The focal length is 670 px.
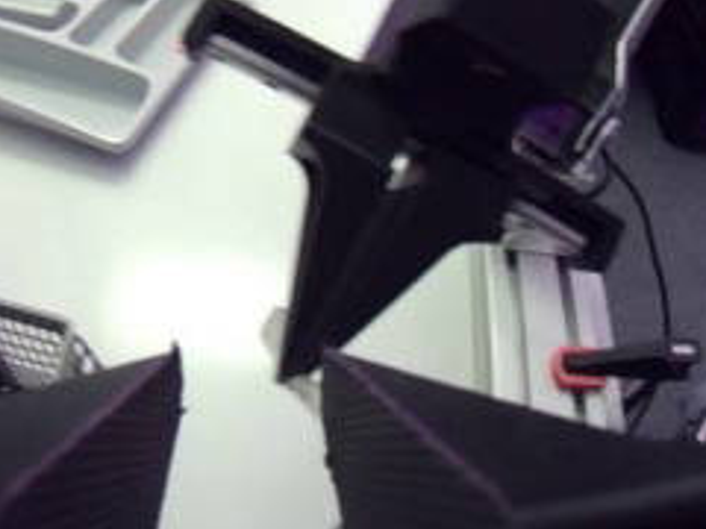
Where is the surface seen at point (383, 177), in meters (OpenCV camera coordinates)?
(0.009, -0.025, 0.193)

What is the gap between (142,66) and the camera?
59.5cm

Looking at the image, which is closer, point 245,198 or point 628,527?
point 628,527

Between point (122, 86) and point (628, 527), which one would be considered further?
point (122, 86)

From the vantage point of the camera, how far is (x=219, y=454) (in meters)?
0.40

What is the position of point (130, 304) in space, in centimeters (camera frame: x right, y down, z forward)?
(-15.5, 3.0, 45.2)

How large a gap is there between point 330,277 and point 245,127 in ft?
1.30

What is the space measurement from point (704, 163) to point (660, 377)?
158.3 cm

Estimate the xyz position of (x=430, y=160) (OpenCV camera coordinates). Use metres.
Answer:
(0.024, -0.031, 0.201)

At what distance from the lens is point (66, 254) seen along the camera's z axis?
46.7 cm

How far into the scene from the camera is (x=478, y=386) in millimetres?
450

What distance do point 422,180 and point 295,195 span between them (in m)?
0.34

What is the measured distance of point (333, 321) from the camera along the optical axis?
0.20m

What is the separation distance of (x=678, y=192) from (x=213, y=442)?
1.60m

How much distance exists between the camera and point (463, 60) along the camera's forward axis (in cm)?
17.5

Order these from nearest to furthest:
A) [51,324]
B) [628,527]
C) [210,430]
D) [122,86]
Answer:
[628,527]
[51,324]
[210,430]
[122,86]

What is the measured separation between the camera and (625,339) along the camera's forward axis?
1347mm

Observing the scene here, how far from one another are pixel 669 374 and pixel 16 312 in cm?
40.7

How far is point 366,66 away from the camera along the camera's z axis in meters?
0.19

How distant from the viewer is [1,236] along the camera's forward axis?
0.47 metres

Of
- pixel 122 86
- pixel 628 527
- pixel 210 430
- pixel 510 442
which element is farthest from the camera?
pixel 122 86

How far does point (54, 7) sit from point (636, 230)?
137.5cm

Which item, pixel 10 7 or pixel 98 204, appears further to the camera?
pixel 10 7
